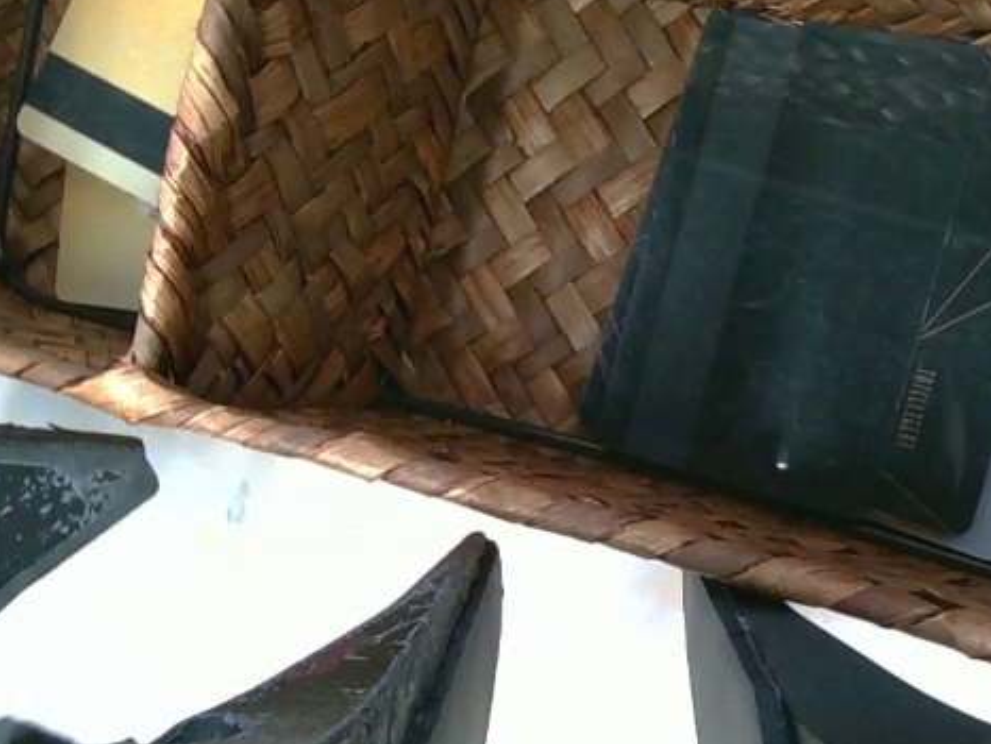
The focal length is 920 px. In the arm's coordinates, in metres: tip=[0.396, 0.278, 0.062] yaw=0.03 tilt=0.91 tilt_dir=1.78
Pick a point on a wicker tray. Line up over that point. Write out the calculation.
Wicker tray: pixel (434, 88)
Going straight down, the gripper lands at: (643, 530)
Error right in the picture ≈ -0.039 m
Error up in the picture ≈ 0.088 m
Picture right, in the arm's axes = (cos(yaw), sin(yaw)) = (cos(0.03), sin(0.03)) = (1.000, 0.030)
Picture up, in the arm's axes = (-sin(yaw), cos(yaw)) = (-0.030, 1.000)
Move = error right × picture right + error up × picture up = -0.039 × (1.000, 0.030) + 0.088 × (-0.030, 1.000) = (-0.042, 0.087) m
New position = tip + move = (0.396, 0.278) + (-0.042, 0.087) = (0.354, 0.365) m
Length of the move = √((-0.042)² + 0.087²) = 0.097 m
Already lined up (within 0.02 m)? 0.097 ≥ 0.02, so no
